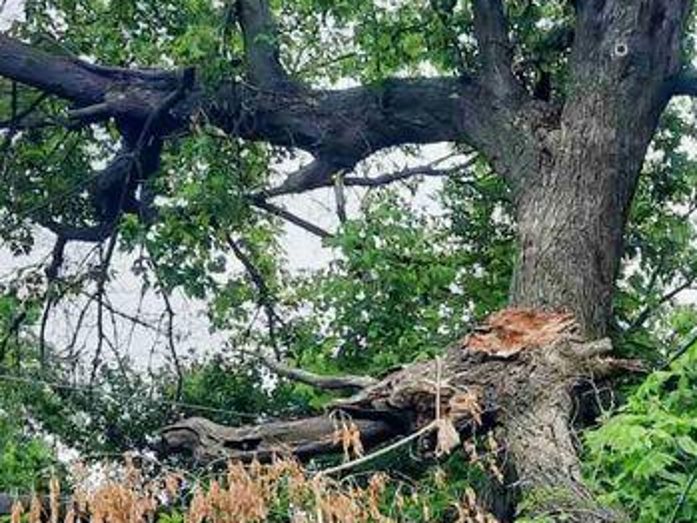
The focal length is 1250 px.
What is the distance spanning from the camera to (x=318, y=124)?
29.5 feet

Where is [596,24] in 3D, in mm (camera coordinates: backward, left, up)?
(-8138, -1627, 1553)

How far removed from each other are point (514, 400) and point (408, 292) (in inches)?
96.5

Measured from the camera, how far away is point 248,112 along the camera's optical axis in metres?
8.99

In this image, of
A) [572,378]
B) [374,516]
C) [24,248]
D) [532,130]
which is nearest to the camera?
[374,516]

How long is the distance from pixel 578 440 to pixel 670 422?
56.3 inches

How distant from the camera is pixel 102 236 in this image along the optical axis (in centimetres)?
1003

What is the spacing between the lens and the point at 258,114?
907 centimetres

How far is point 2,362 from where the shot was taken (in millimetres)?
10658

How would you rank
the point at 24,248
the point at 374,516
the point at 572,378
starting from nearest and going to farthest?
1. the point at 374,516
2. the point at 572,378
3. the point at 24,248

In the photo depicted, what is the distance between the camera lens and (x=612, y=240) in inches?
305

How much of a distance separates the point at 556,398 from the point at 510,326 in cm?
50

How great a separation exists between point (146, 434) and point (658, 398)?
5.00m

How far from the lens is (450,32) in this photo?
365 inches

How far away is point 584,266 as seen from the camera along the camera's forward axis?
7.51 m

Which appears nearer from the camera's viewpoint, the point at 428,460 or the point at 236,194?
the point at 428,460

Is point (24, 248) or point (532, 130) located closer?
point (532, 130)

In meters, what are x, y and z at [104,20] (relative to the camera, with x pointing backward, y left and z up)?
(-10.07, 1.84, 1.84)

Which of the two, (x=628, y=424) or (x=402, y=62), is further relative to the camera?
(x=402, y=62)

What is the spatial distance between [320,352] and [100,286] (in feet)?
5.93

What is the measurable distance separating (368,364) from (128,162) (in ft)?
7.82

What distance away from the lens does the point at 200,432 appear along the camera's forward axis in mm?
6702

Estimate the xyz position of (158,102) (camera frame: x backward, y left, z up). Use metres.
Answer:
(-9.23, 1.33, 1.12)
